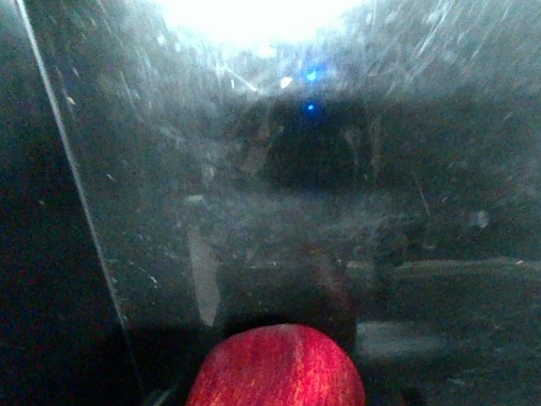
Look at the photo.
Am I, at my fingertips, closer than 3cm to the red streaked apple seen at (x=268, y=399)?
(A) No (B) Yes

(A) No

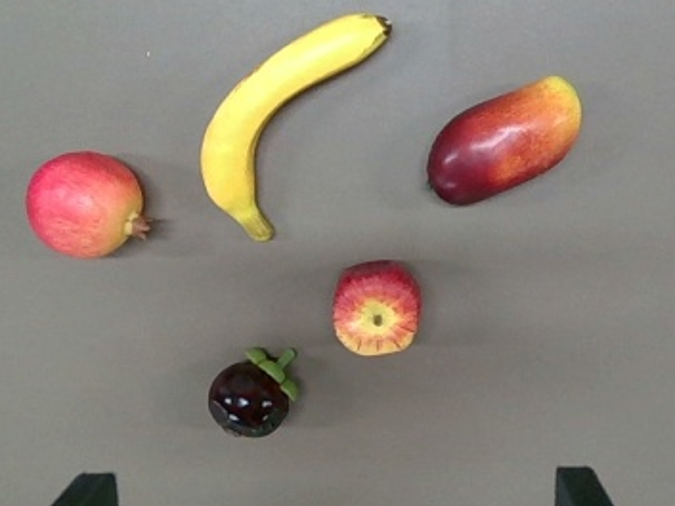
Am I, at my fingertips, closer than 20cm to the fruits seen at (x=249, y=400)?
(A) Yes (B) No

(B) No

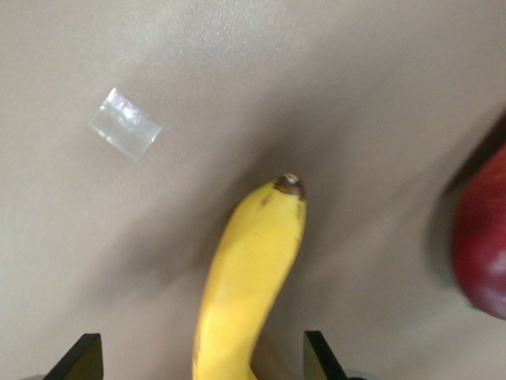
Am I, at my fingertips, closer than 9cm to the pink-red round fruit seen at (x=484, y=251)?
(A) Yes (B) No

(B) No

